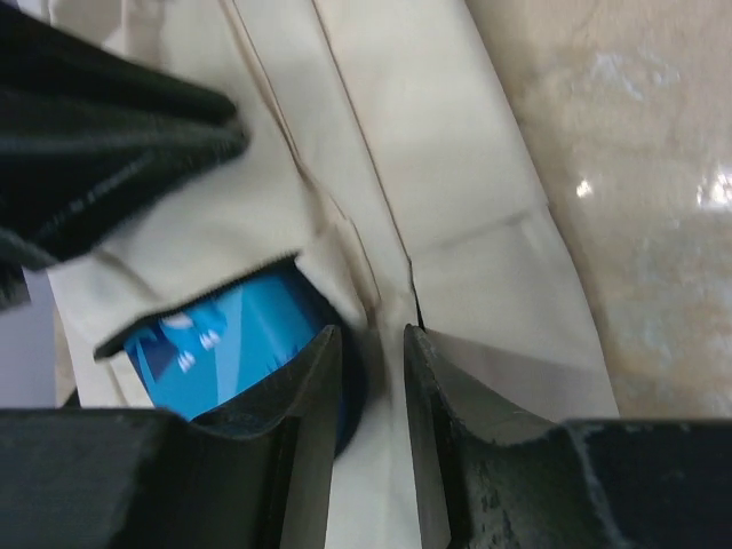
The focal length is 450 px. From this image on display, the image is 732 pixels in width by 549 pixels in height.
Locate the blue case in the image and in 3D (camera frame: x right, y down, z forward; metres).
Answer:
[219,344], at (-0.060, 0.024, 0.172)

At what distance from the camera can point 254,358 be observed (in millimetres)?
164

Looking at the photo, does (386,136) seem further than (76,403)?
No

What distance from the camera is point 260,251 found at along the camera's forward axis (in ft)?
0.556

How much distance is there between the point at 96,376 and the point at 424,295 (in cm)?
25.8

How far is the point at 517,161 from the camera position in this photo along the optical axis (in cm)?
13.9

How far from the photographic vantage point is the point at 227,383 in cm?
17.1

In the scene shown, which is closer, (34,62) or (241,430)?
(241,430)

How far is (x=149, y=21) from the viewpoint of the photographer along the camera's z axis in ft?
0.639

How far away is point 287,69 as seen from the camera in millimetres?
168

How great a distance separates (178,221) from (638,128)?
0.548 feet

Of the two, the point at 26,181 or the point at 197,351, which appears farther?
the point at 197,351

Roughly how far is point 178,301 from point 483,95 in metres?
0.136

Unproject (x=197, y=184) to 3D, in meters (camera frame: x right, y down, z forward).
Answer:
(-0.072, -0.039, 0.181)

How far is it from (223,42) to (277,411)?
0.529 ft

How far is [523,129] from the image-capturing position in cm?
15.1

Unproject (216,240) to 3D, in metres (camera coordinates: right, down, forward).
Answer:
(-0.062, -0.016, 0.176)

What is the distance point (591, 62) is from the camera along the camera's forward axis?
0.137m

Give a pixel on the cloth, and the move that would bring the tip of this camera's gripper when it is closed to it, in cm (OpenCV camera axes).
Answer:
(458, 137), offset (2.8, -6.4, -0.5)
